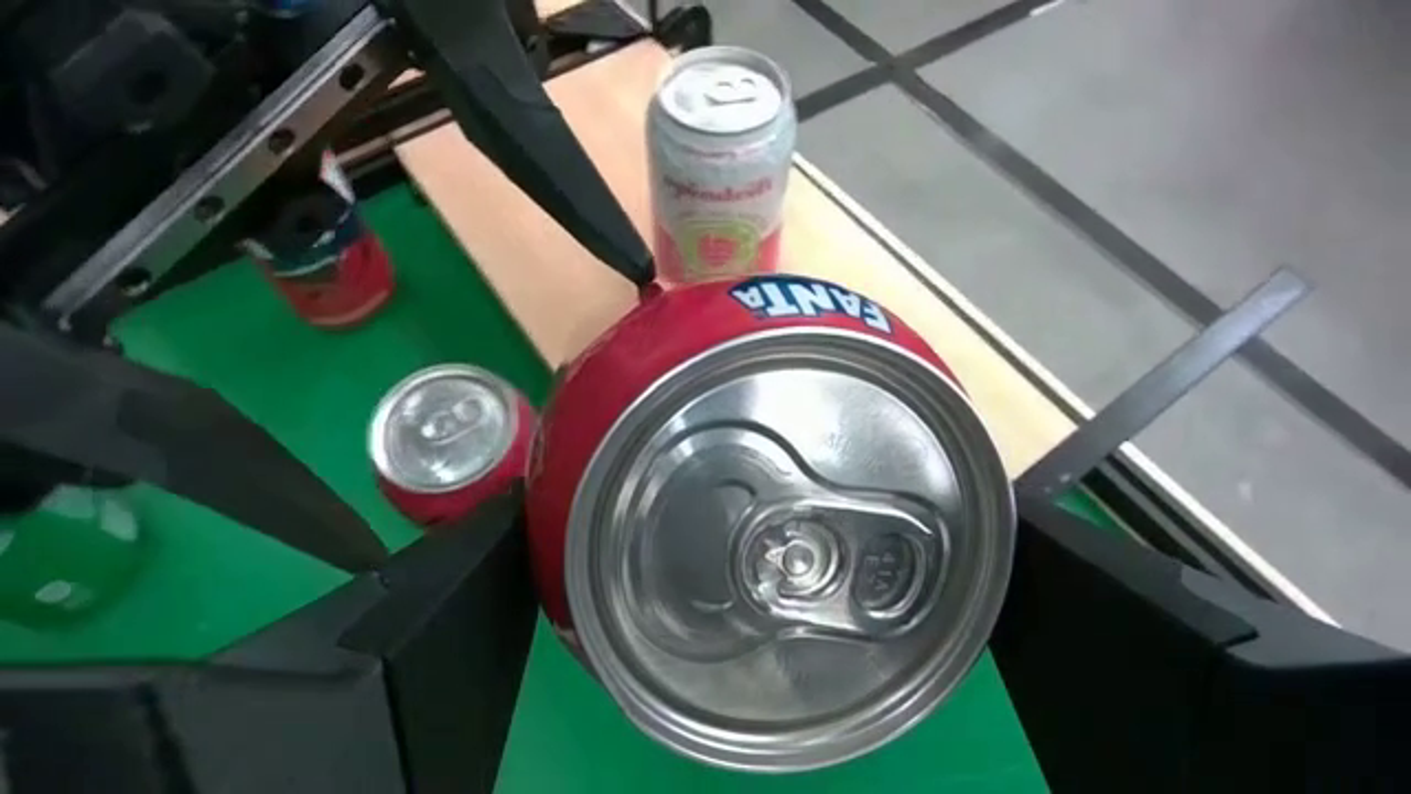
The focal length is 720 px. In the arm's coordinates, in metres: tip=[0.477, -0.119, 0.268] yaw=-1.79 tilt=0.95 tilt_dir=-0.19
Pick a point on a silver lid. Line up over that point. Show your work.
Silver lid: at (790, 521)
Going straight down, the gripper lands at: (772, 514)
Error right in the picture: about 0.001 m
Error up in the picture: about -0.012 m
Picture right, in the arm's axes = (cos(yaw), sin(yaw)) = (cos(-1.79), sin(-1.79)) = (-0.217, -0.976)
Picture up, in the arm's axes = (-sin(yaw), cos(yaw)) = (0.976, -0.217)
Move = error right * picture right + error up * picture up = 0.001 * (-0.217, -0.976) + (-0.012) * (0.976, -0.217) = (-0.012, 0.002) m
New position = tip + move = (0.477, -0.119) + (-0.012, 0.002) = (0.465, -0.117) m
Length of the move = sqrt((-0.012)^2 + 0.002^2) = 0.012 m
Lined up before moving (within 0.02 m)? 0.012 < 0.02, so yes
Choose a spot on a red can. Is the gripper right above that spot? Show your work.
Red can: at (316, 250)
Going straight down, the gripper lands at: (772, 514)
Error right in the picture: about -0.224 m
Error up in the picture: about 0.228 m
Picture right, in the arm's axes = (cos(yaw), sin(yaw)) = (cos(-1.79), sin(-1.79)) = (-0.217, -0.976)
Picture up, in the arm's axes = (-sin(yaw), cos(yaw)) = (0.976, -0.217)
Move = error right * picture right + error up * picture up = -0.224 * (-0.217, -0.976) + 0.228 * (0.976, -0.217) = (0.271, 0.169) m
New position = tip + move = (0.477, -0.119) + (0.271, 0.169) = (0.748, 0.050) m
Length of the move = sqrt(0.271^2 + 0.169^2) = 0.319 m
Lined up (within 0.02 m)? 0.319 >= 0.02, so no
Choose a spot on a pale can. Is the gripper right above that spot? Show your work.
Pale can: at (722, 122)
Going straight down, the gripper lands at: (772, 514)
Error right in the picture: about -0.007 m
Error up in the picture: about 0.208 m
Picture right, in the arm's axes = (cos(yaw), sin(yaw)) = (cos(-1.79), sin(-1.79)) = (-0.217, -0.976)
Picture up, in the arm's axes = (-sin(yaw), cos(yaw)) = (0.976, -0.217)
Move = error right * picture right + error up * picture up = -0.007 * (-0.217, -0.976) + 0.208 * (0.976, -0.217) = (0.205, -0.038) m
New position = tip + move = (0.477, -0.119) + (0.205, -0.038) = (0.682, -0.157) m
Length of the move = sqrt(0.205^2 + (-0.038)^2) = 0.208 m
Lined up (within 0.02 m)? 0.208 >= 0.02, so no
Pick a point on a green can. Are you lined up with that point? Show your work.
Green can: at (71, 543)
Going straight down, the gripper lands at: (772, 514)
Error right in the picture: about -0.303 m
Error up in the picture: about 0.076 m (as if seen from straight overhead; perspective puts the point's pixel below the landing spot)
Picture right, in the arm's axes = (cos(yaw), sin(yaw)) = (cos(-1.79), sin(-1.79)) = (-0.217, -0.976)
Picture up, in the arm's axes = (-sin(yaw), cos(yaw)) = (0.976, -0.217)
Move = error right * picture right + error up * picture up = -0.303 * (-0.217, -0.976) + 0.076 * (0.976, -0.217) = (0.140, 0.279) m
New position = tip + move = (0.477, -0.119) + (0.140, 0.279) = (0.617, 0.160) m
Length of the move = sqrt(0.140^2 + 0.279^2) = 0.312 m
Lined up (within 0.02 m)? 0.312 >= 0.02, so no
